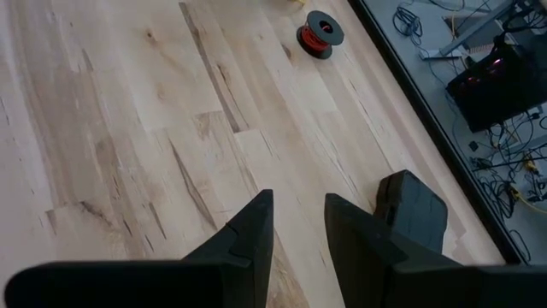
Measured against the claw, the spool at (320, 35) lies right.
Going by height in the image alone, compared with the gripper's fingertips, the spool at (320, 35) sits higher.
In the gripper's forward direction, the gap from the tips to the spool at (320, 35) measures 14 inches.
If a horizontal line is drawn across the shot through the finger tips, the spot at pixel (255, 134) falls above it.
